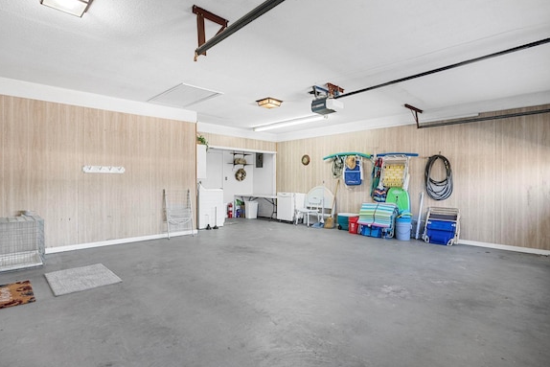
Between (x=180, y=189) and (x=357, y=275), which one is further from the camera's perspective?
(x=180, y=189)

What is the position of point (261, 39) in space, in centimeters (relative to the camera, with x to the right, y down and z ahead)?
(-16, -168, 345)

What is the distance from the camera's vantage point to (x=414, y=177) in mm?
7082

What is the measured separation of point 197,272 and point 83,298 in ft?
4.47

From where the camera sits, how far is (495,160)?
19.5ft

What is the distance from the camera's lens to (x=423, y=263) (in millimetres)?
4767

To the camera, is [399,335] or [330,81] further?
[330,81]

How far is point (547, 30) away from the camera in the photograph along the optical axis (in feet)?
10.4

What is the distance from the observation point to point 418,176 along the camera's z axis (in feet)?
23.0

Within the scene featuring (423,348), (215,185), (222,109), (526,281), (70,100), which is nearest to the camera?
(423,348)

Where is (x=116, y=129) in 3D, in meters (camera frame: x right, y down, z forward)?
(-3.22, -1.09, 6.06)

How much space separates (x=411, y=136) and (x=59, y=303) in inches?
285

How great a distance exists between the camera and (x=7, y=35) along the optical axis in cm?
343

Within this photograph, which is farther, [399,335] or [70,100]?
[70,100]

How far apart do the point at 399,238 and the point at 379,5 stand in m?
5.20

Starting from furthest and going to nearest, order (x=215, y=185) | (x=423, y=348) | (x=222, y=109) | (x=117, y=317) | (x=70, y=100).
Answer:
1. (x=215, y=185)
2. (x=222, y=109)
3. (x=70, y=100)
4. (x=117, y=317)
5. (x=423, y=348)

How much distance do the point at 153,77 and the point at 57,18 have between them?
1.76 meters

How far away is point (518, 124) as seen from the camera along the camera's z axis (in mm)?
5678

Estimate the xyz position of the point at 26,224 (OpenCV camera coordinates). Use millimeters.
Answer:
(-3939, 651, 4739)

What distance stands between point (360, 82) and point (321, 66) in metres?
1.02

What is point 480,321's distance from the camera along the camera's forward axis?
2797 millimetres

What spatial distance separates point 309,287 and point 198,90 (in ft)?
12.9

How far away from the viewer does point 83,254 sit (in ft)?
17.0
